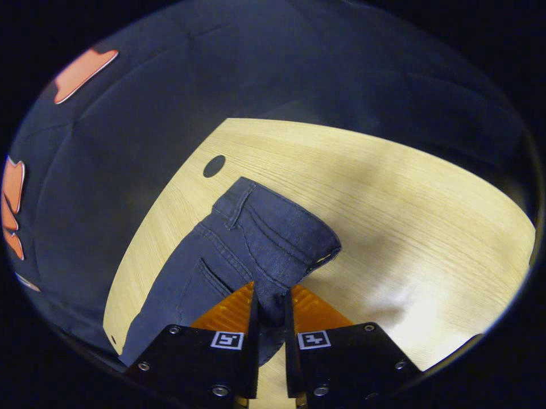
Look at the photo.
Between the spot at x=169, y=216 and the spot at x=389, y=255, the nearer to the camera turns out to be the spot at x=389, y=255.
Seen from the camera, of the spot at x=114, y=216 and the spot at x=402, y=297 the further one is the spot at x=114, y=216.
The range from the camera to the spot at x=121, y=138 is 24.3 centimetres.
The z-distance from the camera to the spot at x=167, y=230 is 28.9 centimetres.
